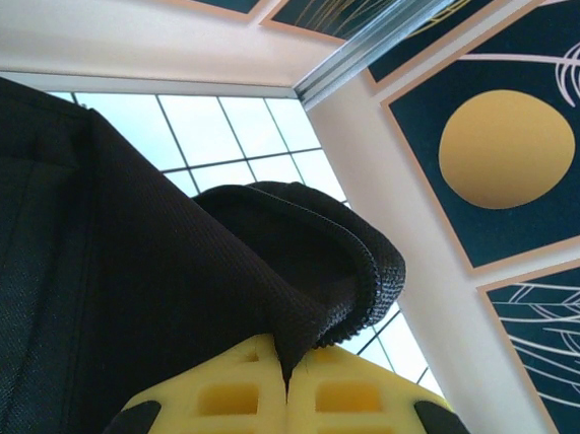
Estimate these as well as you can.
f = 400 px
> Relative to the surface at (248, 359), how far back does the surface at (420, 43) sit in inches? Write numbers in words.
twenty-two inches
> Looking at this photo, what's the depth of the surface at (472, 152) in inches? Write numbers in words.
twenty-five inches
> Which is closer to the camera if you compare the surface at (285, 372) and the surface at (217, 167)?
the surface at (285, 372)
